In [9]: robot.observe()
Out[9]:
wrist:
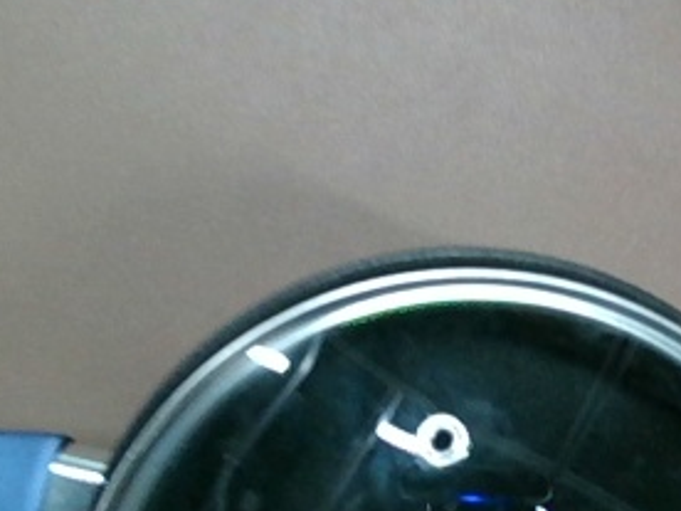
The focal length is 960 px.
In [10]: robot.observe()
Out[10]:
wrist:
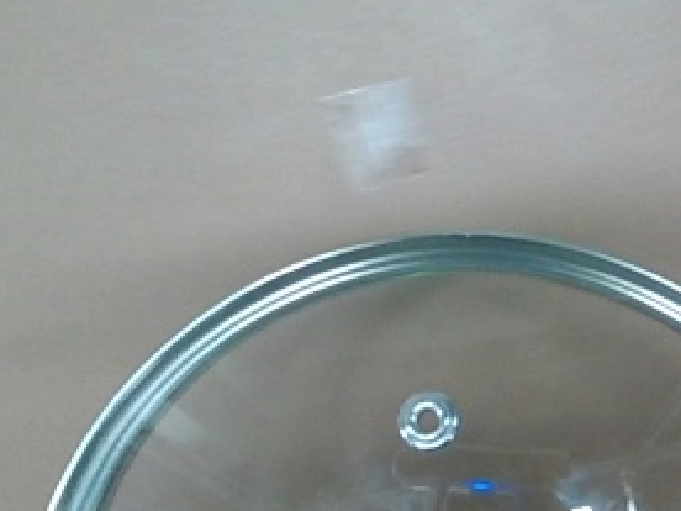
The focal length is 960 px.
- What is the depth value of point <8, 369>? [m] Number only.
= 0.319
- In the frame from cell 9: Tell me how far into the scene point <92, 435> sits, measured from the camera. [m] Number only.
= 0.298
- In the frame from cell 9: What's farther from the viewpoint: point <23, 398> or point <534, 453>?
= point <23, 398>
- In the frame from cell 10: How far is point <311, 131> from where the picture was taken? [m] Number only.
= 0.295
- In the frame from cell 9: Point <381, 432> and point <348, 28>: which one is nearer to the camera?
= point <381, 432>
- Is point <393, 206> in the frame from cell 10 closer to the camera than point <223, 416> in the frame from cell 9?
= No.
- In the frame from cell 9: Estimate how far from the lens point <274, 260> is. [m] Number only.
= 0.289
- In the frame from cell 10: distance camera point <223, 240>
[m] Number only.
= 0.304
